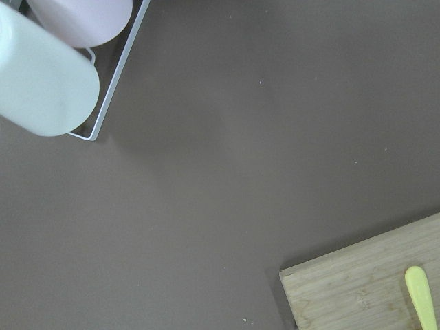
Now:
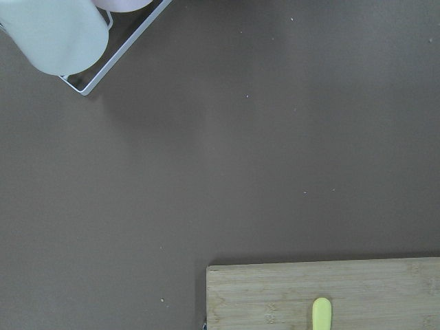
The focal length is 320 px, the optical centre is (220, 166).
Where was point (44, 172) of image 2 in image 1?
[83, 232]
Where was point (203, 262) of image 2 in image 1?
[274, 268]
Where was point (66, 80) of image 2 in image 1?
[70, 132]
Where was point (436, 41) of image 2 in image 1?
out of view
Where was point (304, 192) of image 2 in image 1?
[355, 161]
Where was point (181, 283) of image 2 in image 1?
[258, 297]
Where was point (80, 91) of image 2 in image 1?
[88, 137]
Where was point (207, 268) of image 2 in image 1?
[281, 274]
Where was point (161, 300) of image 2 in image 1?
[244, 320]
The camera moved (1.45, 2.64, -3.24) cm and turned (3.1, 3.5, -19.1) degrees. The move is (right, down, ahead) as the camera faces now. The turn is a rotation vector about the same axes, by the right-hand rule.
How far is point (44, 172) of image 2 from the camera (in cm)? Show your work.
In image 1: (83, 232)
Lens distortion: small
Corrected for the turn = (83, 232) rotated by (-3.1, -3.5, 19.1) degrees = (40, 198)
Parallax in y = 198 − 172 = 26 px
Pixels from centre = 198 − 166 = 32 px
Depth = (focal length × move down − pixels from centre × move ahead) / parallax = (320 × 2.64 − 32 × (-3.24)) / 26 = (844.8 − (-103.68)) / 26 = 948.48 / 26 = 36.5 cm
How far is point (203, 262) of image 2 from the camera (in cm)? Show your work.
In image 1: (274, 268)
Lens distortion: small
Corrected for the turn = (274, 268) rotated by (-3.1, -3.5, 19.1) degrees = (216, 296)
Parallax in y = 296 − 262 = 34 px
Pixels from centre = 296 − 166 = 130 px
Depth = (focal length × move down − pixels from centre × move ahead) / parallax = (320 × 2.64 − 130 × (-3.24)) / 34 = (844.8 − (-421.2)) / 34 = 1266 / 34 = 37.2 cm
